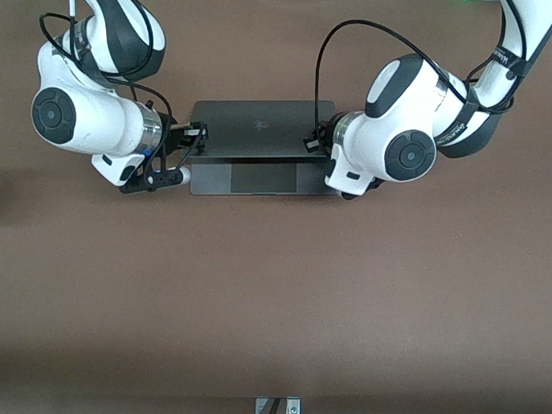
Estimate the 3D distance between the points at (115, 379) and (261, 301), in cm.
30.5
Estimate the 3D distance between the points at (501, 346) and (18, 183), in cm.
102.5
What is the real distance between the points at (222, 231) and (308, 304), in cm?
22.5
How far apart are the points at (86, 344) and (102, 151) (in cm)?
47.0
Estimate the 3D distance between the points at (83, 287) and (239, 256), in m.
0.311
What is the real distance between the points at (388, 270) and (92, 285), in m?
0.587
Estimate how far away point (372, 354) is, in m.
0.990
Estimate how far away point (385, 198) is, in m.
1.093
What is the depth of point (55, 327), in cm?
100.7
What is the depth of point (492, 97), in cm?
71.6
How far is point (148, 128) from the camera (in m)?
0.768
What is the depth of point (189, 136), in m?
0.877
